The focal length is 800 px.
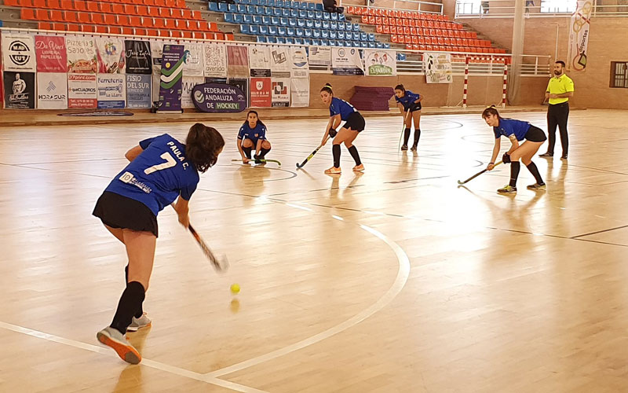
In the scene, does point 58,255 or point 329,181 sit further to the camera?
point 329,181

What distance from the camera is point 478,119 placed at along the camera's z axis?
25.7 m

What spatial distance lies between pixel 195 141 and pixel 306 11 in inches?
1022

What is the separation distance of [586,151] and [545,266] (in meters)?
10.4

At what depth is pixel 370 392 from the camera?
3.63m

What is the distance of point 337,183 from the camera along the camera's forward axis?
10.6 metres

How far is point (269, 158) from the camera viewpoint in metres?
13.5

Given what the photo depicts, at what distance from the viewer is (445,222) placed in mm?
7996

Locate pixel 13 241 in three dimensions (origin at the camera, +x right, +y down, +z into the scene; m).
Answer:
(-2.48, 0.37, 6.62)

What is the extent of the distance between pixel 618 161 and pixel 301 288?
10112 mm

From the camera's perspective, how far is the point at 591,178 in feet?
38.4

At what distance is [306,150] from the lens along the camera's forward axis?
14.8 meters

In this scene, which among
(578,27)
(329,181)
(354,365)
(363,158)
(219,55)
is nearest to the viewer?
(354,365)

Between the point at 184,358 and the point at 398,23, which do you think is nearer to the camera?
the point at 184,358

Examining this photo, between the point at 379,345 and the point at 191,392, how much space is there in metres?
1.14

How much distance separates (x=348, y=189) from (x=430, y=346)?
5832 mm

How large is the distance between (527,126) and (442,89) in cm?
2229

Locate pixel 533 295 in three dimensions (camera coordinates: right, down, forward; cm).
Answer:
(147, 66, 536)

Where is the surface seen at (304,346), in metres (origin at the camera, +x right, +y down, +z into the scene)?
(-0.05, 0.79, 4.25)

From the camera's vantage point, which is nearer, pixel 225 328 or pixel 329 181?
pixel 225 328

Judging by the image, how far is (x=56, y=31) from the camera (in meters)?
20.0

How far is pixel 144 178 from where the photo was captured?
165 inches

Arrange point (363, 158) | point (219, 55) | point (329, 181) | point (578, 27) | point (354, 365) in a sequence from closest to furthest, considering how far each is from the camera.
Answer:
point (354, 365)
point (329, 181)
point (363, 158)
point (219, 55)
point (578, 27)
